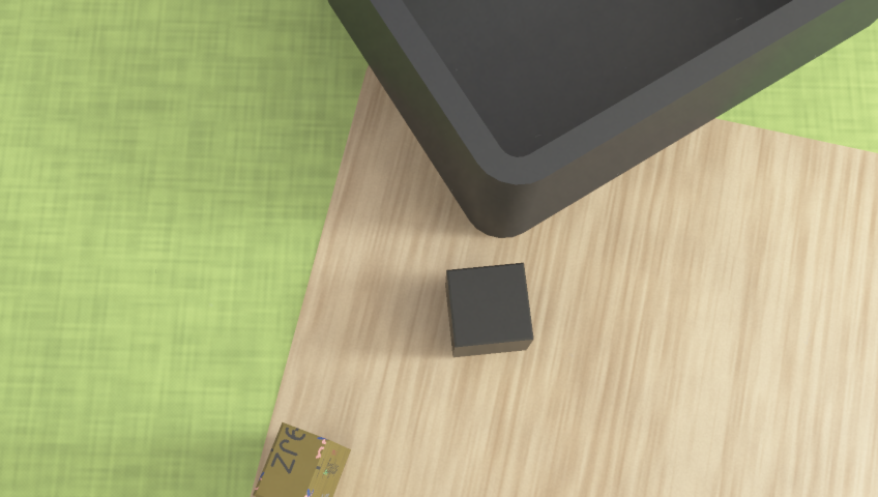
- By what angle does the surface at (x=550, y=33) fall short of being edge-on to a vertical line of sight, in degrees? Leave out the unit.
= 90
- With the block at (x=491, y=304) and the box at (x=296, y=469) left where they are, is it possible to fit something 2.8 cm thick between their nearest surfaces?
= Yes
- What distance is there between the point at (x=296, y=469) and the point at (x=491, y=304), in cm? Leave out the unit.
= 8.5
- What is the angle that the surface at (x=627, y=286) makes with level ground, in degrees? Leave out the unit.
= 0
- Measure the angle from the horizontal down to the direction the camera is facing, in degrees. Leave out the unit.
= 75
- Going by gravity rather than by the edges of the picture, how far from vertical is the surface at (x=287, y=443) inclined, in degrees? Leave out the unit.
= 90
